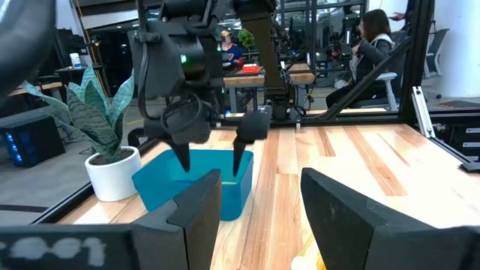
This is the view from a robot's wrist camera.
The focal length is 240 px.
Query: If the green plant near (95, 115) slid straight toward the gripper, which way would it move across this image, left or right?
Result: right
Query: A gripper heading camera-right to come level with the green plant halts here. Which error is this, overshot or stopped short?
Result: overshot
